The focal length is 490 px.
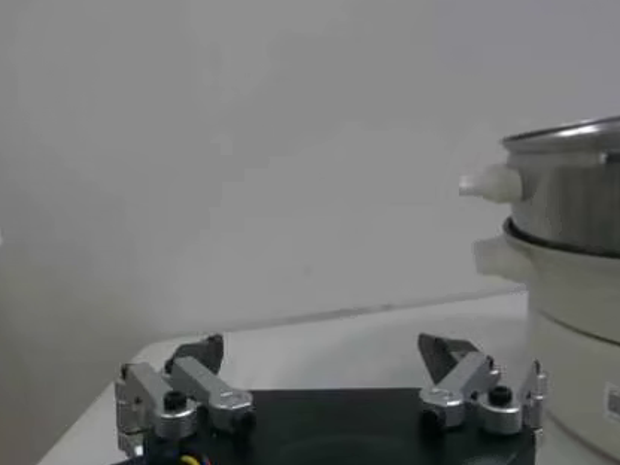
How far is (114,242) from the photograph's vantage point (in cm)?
70.1

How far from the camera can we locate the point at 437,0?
24.31 inches

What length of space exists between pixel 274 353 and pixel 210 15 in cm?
44.4

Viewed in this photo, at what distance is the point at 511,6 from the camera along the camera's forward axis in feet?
2.01

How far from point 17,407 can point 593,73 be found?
3.164 feet

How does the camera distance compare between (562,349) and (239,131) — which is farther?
(239,131)

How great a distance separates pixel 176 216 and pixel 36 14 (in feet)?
1.09

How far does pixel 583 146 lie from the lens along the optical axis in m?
0.29

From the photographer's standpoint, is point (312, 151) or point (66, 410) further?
point (66, 410)

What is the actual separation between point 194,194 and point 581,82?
529 mm

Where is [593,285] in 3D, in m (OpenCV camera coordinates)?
(0.174, 0.032, 0.303)

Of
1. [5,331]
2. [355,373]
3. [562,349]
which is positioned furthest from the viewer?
[5,331]

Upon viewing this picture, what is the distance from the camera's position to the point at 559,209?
31.8 centimetres

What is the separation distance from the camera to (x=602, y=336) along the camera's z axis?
0.31 metres

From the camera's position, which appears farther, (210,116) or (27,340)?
(27,340)

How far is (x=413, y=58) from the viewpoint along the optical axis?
63.3 cm

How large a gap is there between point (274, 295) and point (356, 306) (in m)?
0.12

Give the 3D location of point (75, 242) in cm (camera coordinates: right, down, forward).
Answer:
(-34.4, 1.4, 70.5)

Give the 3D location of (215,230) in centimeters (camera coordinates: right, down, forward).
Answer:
(-13.4, -0.3, 69.0)

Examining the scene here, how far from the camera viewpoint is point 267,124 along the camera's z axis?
0.66 metres

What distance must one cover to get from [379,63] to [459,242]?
26.1 centimetres

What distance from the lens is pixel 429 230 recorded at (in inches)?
26.42

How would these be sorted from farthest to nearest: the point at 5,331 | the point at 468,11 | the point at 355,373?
1. the point at 5,331
2. the point at 468,11
3. the point at 355,373
